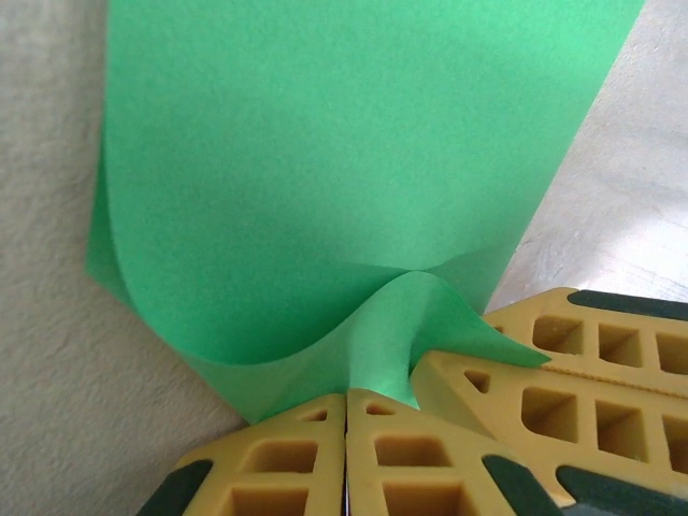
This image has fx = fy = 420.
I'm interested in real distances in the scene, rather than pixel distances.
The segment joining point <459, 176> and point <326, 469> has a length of 0.058 m.
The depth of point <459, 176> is 0.084 m.
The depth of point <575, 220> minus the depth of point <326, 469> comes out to 0.073 m.
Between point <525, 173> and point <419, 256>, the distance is 0.035 m.
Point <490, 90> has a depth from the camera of 0.078 m.
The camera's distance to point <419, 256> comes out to 0.088 m.
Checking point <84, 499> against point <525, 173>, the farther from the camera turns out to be point <525, 173>.
